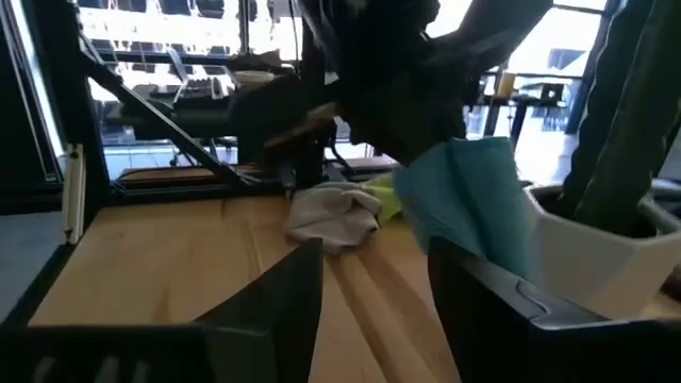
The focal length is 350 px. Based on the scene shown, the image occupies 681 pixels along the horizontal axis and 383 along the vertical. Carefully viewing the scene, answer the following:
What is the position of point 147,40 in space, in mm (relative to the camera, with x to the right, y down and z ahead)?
(-1744, -1334, 3009)

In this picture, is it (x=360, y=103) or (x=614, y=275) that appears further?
(x=614, y=275)

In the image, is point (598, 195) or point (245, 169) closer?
point (598, 195)

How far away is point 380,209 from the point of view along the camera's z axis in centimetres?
57.1

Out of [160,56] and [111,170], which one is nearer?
[111,170]

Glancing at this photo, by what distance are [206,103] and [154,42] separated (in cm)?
260.8

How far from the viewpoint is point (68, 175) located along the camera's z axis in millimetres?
489

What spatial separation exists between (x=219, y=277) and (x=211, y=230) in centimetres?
11.9

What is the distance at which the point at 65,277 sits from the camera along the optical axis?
400 mm

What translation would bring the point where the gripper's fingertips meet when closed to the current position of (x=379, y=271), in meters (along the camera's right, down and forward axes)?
(0.034, 0.086, 0.346)

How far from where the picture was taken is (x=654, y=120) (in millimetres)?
290

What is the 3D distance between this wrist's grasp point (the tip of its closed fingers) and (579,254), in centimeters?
29.4

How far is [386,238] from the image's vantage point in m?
0.53

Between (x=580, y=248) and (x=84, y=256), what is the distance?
0.56m

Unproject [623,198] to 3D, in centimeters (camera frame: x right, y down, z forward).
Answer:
(25.7, 0.5, 31.7)

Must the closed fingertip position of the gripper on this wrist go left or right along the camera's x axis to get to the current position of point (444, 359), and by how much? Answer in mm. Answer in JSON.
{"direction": "right", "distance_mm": 85}

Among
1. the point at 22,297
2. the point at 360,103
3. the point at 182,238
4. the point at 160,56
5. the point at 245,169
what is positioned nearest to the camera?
the point at 360,103

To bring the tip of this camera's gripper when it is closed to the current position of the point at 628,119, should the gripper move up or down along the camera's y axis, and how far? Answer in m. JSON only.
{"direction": "up", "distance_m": 0.081}

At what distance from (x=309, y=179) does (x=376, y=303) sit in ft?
1.07

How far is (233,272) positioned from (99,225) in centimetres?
24.6

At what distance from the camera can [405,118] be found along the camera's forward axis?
7.65 inches

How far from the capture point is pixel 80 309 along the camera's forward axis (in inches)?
14.08

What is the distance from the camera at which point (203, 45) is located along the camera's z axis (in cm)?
308.5

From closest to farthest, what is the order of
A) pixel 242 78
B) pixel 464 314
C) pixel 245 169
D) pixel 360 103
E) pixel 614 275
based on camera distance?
pixel 464 314 < pixel 360 103 < pixel 614 275 < pixel 245 169 < pixel 242 78

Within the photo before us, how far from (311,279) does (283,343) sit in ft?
0.07

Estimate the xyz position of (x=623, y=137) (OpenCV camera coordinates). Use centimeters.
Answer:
(24.3, -4.8, 30.0)

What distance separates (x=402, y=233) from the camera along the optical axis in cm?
55.1
